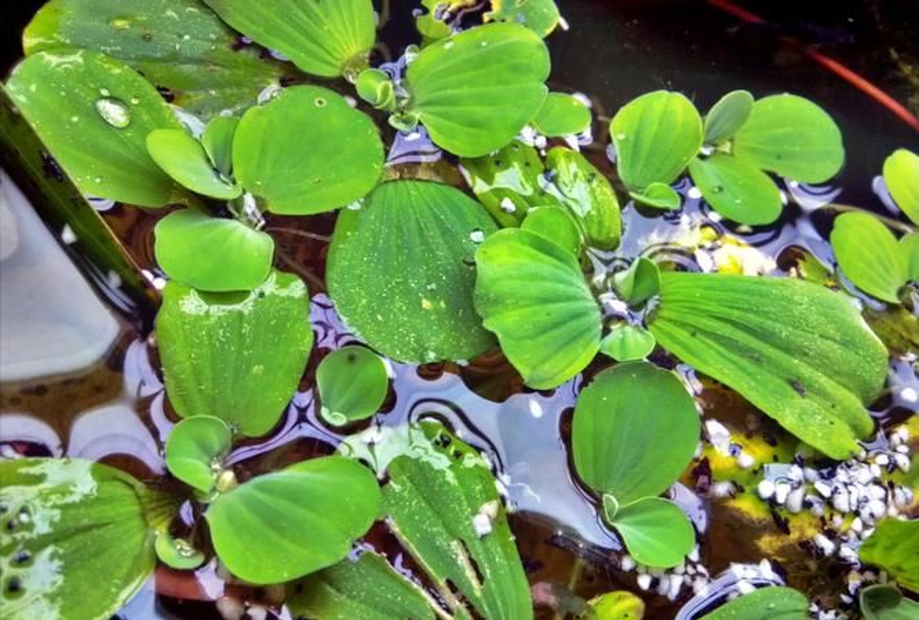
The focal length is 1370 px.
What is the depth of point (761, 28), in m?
0.450
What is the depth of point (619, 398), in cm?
34.6
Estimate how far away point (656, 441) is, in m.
0.344
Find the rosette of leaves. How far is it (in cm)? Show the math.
Position in the image: (630, 458)
Edge pixels: (623, 364), (655, 565)
Size in the image = sqrt((655 - 623)^2 + (565 - 364)^2) = 204 px
True size ≈ 5.1 cm
Depth = focal length * true size / size in the image = 1370 * 5.1 / 204 = 34.2 cm
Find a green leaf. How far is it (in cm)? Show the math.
Position in the image: (779, 350)
Edge pixels: (663, 287), (872, 400)
Size in the image = sqrt((872 - 663)^2 + (400 - 287)^2) = 238 px
True size ≈ 6.3 cm
Depth = focal length * true size / size in the image = 1370 * 6.3 / 238 = 36.3 cm
